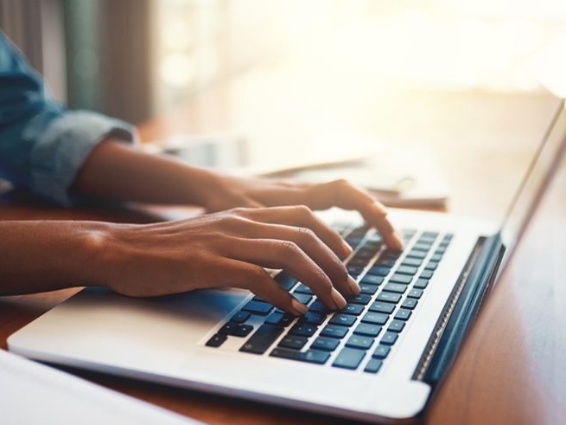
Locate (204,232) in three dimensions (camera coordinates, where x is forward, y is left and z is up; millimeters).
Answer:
(639, 67, -17)

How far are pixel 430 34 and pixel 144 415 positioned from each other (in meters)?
3.30

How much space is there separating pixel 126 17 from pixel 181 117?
146cm

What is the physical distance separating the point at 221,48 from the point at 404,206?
256cm

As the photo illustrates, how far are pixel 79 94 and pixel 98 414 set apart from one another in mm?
2513

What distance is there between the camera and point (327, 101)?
1.62 m

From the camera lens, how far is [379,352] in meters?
0.52

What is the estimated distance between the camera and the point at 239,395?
1.57 ft

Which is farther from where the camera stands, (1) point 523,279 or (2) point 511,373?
(1) point 523,279

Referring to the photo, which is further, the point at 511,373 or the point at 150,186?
the point at 150,186

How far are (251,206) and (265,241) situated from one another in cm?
27

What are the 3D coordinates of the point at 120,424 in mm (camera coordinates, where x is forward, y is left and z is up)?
(423, 92, -120)

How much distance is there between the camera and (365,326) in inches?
22.2

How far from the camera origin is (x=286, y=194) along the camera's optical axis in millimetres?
874

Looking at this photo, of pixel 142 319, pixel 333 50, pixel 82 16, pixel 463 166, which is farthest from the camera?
pixel 333 50

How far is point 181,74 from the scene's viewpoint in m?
3.21

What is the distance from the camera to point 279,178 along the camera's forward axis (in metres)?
1.02

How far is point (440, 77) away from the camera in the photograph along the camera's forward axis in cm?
295

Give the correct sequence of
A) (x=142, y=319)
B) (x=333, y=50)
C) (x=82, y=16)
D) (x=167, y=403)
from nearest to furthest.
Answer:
(x=167, y=403) → (x=142, y=319) → (x=82, y=16) → (x=333, y=50)

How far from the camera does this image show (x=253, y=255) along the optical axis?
2.00ft

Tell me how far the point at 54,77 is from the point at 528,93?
4.97 feet

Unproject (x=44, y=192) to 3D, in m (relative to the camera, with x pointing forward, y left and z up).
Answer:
(0.96, 0.30, 0.03)

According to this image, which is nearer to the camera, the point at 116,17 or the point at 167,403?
the point at 167,403
